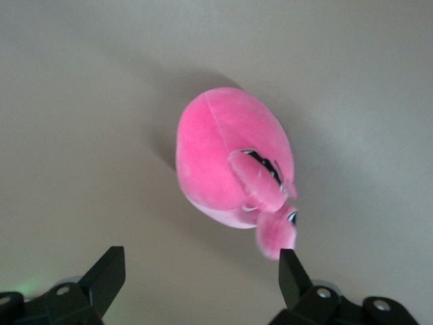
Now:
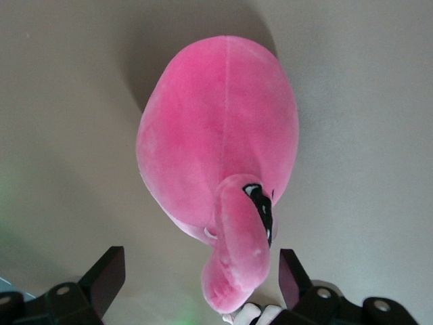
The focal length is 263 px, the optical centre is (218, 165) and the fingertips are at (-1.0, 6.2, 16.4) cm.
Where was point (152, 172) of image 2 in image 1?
[194, 186]
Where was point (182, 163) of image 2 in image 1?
[207, 168]
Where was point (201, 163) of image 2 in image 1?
[217, 160]
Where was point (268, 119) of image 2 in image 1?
[246, 118]
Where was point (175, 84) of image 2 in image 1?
[186, 129]
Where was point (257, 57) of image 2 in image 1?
[225, 92]
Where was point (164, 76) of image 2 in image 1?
[178, 130]
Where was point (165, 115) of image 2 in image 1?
[187, 149]
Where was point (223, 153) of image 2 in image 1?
[227, 148]
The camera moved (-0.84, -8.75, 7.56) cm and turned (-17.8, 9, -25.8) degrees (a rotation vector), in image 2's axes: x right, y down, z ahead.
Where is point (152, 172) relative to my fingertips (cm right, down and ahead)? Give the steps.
In image 1: (194, 186)
Lens distortion: small
Corrected for the turn = (194, 186) rotated by (17.8, -9, 25.8) degrees = (163, 82)
Shift in y = 82 − 172 = -90 px
Pixels from centre = 82 − 165 = -83 px
Depth = (focal length × move down − pixels from centre × move ahead) / shift = (263 × (-8.75) − (-83) × 7.56) / (-90) = (-2301.25 − (-627.48)) / (-90) = -1673.77 / (-90) = 18.6 cm
Right of the camera = (x − centre x) × depth / focal length = (152 − 218) × 18.6 / 263 = -4.7 cm
Down from the camera = (y − centre y) × depth / focal length = (172 − 165) × 18.6 / 263 = 0.5 cm
From the fingertips = (right, down, depth) − fingertips = (-4.7, 0.5, 18.6) − (-1.0, 6.2, 16.4) = (-3.7, -5.7, 2.2) cm
Would closing now pinch that exact spot? no
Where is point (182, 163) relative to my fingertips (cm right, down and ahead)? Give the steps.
In image 1: (207, 168)
Lens distortion: small
Corrected for the turn = (207, 168) rotated by (17.8, -9, 25.8) degrees = (183, 71)
Shift in y = 71 − 163 = -92 px
Pixels from centre = 71 − 165 = -94 px
Depth = (focal length × move down − pixels from centre × move ahead) / shift = (263 × (-8.75) − (-94) × 7.56) / (-92) = (-2301.25 − (-710.64)) / (-92) = -1590.61 / (-92) = 17.3 cm
Right of the camera = (x − centre x) × depth / focal length = (182 − 218) × 17.3 / 263 = -2.4 cm
Down from the camera = (y − centre y) × depth / focal length = (163 − 165) × 17.3 / 263 = -0.1 cm
From the fingertips = (right, down, depth) − fingertips = (-2.4, -0.1, 17.3) − (-1.0, 6.2, 16.4) = (-1.4, -6.3, 0.9) cm
Would closing now pinch that exact spot? no
